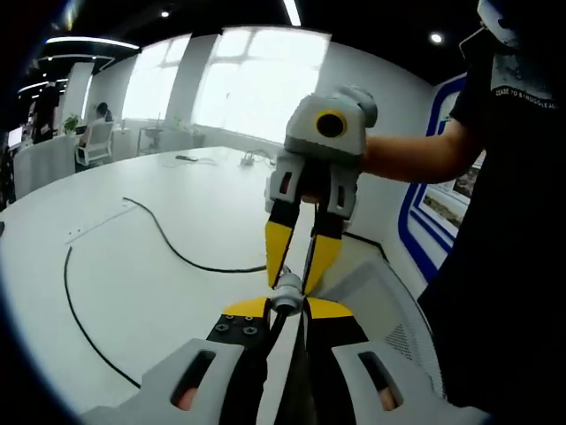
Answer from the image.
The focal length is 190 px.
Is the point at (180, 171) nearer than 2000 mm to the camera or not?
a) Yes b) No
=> a) Yes
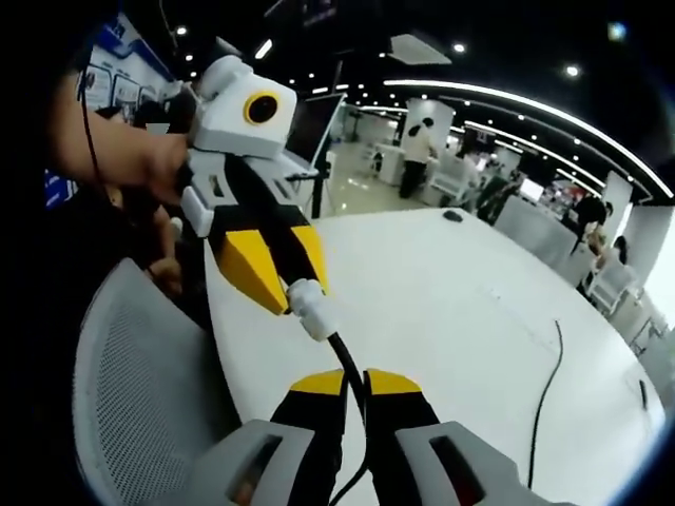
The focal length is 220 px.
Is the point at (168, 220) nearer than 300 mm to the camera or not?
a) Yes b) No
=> b) No
